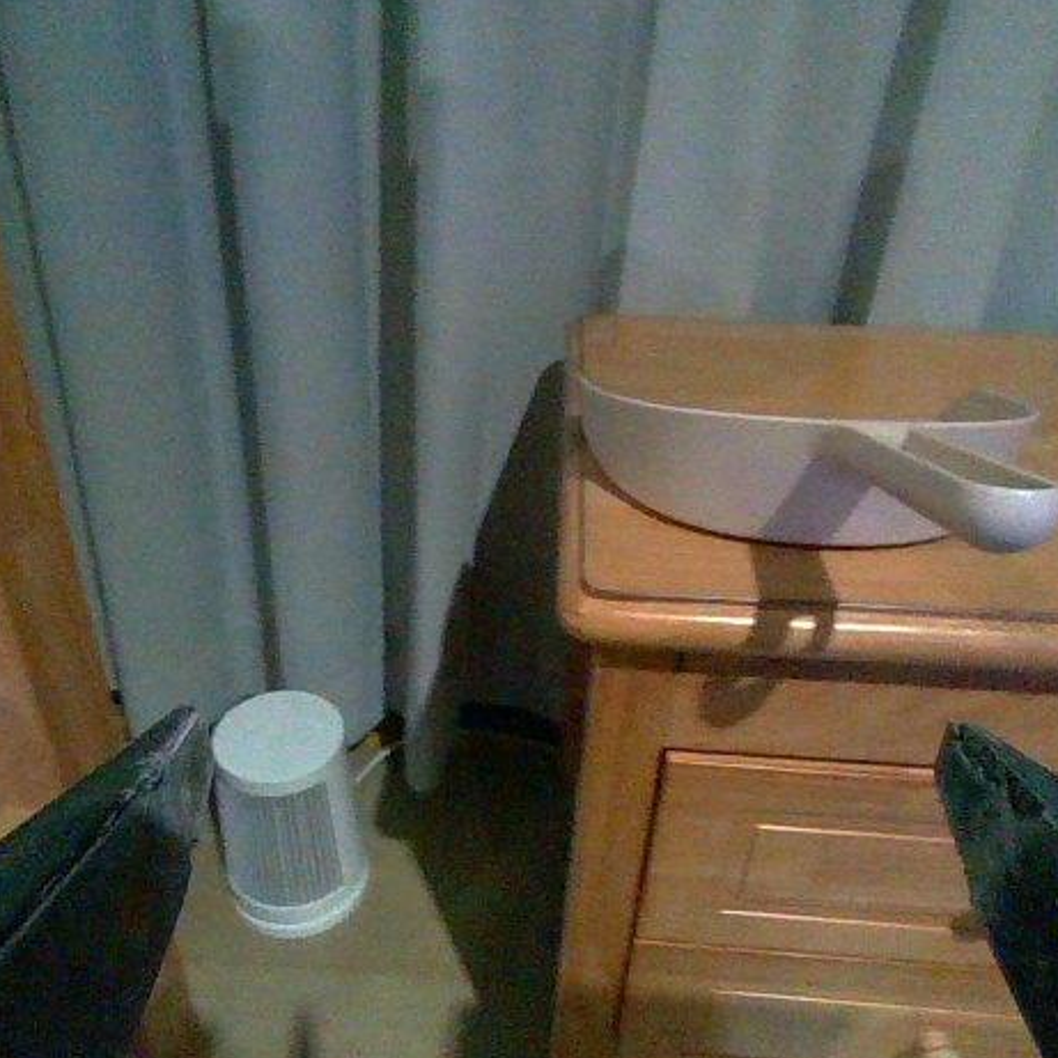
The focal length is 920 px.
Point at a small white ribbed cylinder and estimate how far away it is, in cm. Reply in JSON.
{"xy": [290, 811], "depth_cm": 76.0}
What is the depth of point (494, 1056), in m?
0.73
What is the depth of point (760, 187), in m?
0.67
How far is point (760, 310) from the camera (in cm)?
72.4
